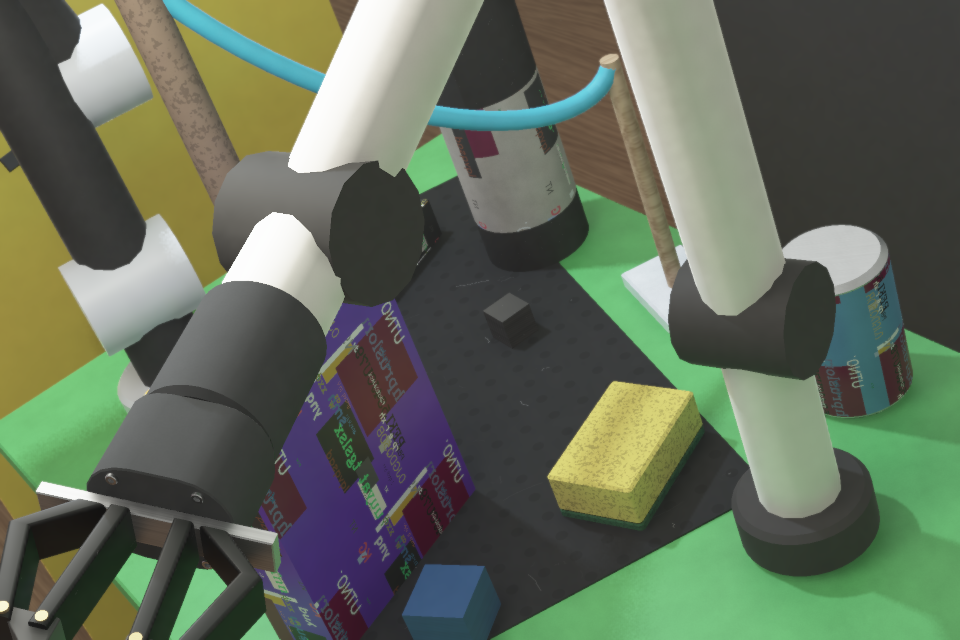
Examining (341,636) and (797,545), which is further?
(341,636)

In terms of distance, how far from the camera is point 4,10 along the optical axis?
1.159 metres

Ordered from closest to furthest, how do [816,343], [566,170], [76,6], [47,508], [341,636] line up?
[47,508] → [816,343] → [341,636] → [566,170] → [76,6]

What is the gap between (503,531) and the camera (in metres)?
1.094

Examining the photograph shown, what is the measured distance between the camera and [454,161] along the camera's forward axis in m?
1.299

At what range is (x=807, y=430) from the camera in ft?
3.077

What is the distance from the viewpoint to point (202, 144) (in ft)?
3.389

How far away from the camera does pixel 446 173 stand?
1506 mm

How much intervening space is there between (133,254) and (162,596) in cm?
69.7

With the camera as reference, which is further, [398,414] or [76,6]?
[76,6]

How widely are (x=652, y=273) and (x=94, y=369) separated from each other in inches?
19.93

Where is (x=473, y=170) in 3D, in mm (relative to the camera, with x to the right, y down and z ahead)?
(-5, -118, 1284)

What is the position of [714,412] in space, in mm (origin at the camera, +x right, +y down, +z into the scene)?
(162, 64, 1126)

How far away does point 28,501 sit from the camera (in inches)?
65.32

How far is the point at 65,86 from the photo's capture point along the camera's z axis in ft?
3.933

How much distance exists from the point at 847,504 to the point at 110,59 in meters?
0.624

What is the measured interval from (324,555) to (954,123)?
29.55 inches
